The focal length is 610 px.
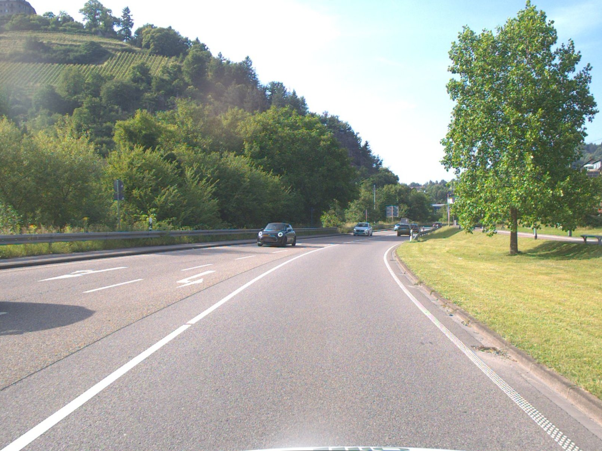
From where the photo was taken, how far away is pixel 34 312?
9858 millimetres

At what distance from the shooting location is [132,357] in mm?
6780

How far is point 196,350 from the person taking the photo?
7.27m

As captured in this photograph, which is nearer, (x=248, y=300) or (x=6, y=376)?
(x=6, y=376)

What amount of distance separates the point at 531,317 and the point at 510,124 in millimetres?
21476

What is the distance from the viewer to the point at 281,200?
192ft

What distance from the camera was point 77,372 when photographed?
20.1 feet

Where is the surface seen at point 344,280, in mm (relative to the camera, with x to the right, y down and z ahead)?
(1178, 1408, 16358)

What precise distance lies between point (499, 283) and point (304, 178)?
49.6m

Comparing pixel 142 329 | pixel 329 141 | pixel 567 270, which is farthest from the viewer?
pixel 329 141

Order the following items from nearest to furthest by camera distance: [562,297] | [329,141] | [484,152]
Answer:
[562,297] < [484,152] < [329,141]

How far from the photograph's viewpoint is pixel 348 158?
68.9 metres

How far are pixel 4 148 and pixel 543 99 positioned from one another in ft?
81.2

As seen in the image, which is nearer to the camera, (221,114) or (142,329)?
(142,329)

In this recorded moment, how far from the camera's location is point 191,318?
9.58 meters

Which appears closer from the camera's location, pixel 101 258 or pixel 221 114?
pixel 101 258

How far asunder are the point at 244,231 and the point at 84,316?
34783 mm

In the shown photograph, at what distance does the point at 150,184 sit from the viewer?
38024mm

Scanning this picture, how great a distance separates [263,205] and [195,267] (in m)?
31.7

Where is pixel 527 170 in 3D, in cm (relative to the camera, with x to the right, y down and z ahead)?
(1044, -241, 2753)

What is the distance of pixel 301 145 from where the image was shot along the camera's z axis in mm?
66016

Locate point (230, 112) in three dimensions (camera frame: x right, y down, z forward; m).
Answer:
(-7.65, -11.77, 66.78)

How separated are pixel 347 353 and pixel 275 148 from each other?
57.8m
